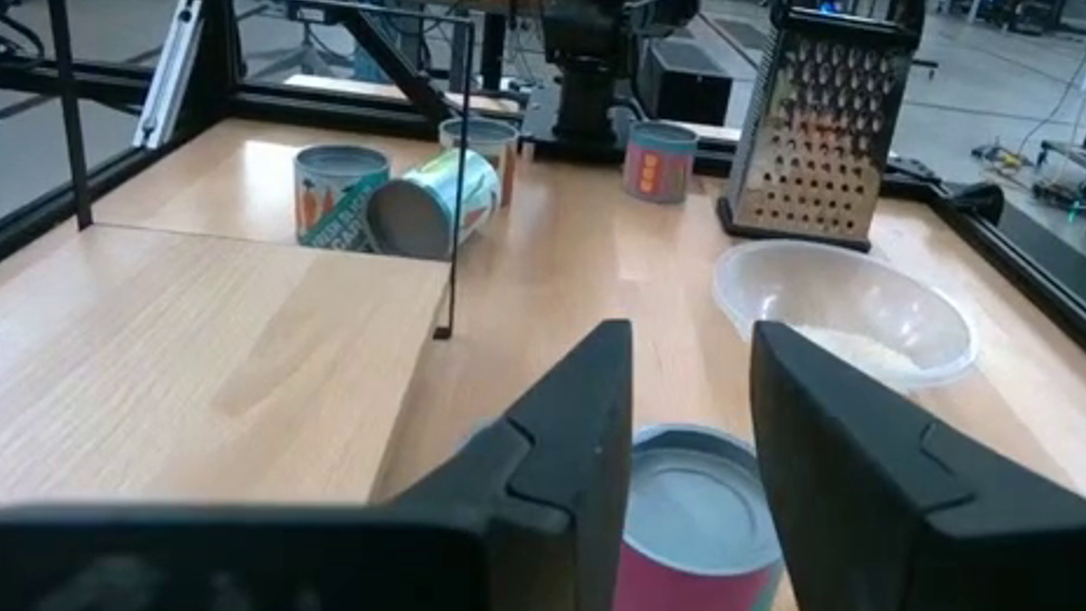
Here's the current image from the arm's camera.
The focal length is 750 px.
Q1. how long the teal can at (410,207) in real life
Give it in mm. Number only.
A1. 102

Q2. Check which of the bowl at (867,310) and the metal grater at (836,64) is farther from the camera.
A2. metal grater

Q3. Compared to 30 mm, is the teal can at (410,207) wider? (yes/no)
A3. Yes

